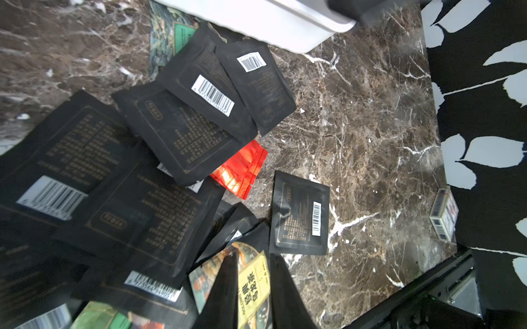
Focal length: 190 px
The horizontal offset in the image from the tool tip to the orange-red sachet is 2.0 cm to the left.
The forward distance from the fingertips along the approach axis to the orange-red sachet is 8.4 cm.
